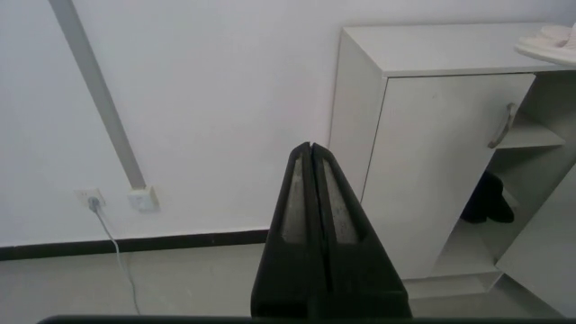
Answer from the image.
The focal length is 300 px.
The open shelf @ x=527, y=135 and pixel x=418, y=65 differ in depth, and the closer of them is pixel x=418, y=65.
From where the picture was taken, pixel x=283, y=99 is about 850 mm away.
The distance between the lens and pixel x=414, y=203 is 696 mm.
